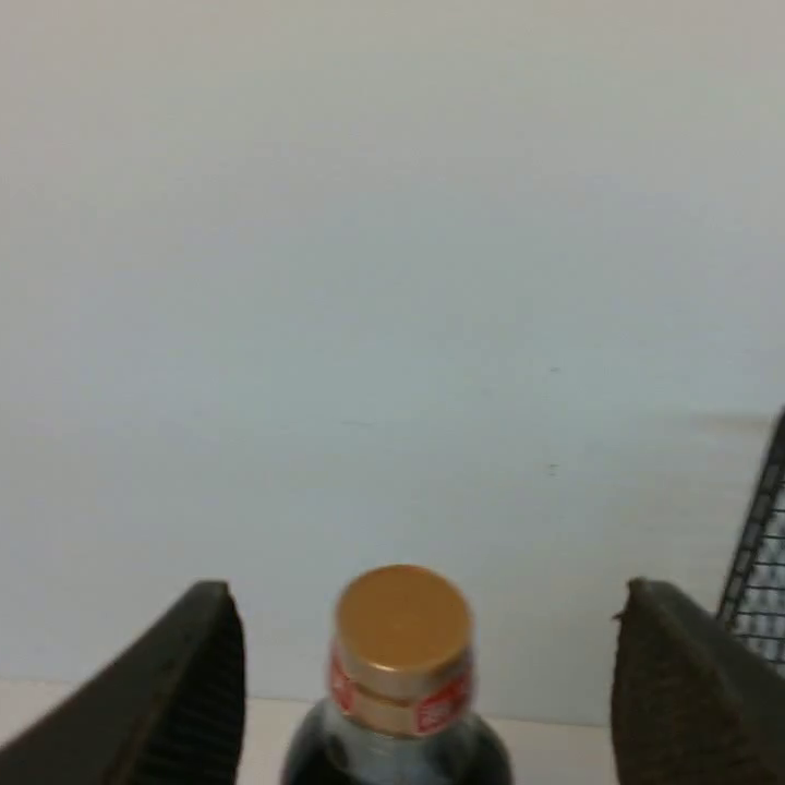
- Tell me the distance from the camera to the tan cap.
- 21.7cm
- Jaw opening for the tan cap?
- 3.0cm
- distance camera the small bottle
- 21.8cm
